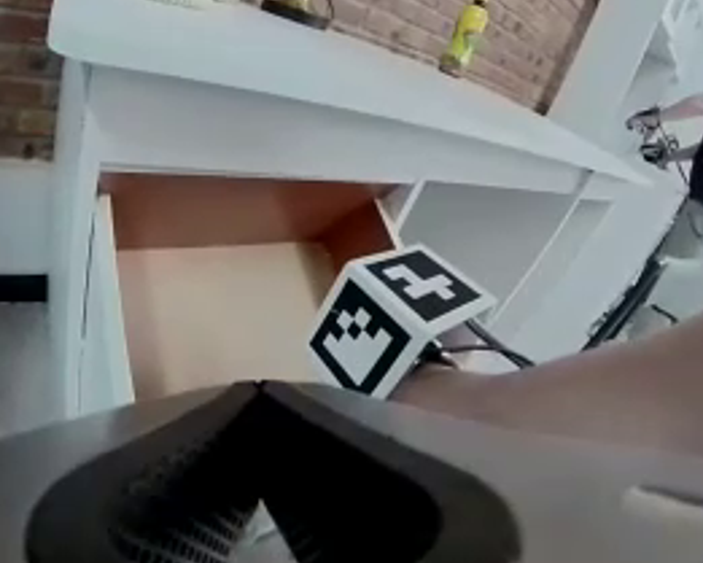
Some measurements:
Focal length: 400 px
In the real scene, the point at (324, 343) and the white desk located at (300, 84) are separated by 14 cm, point to point.
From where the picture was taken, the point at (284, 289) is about 43 cm away.
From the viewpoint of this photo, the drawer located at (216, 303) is 38 cm away.
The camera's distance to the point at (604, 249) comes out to 152 cm.
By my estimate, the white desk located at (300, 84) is 19 cm from the camera.
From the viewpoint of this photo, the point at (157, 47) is 13 cm away.
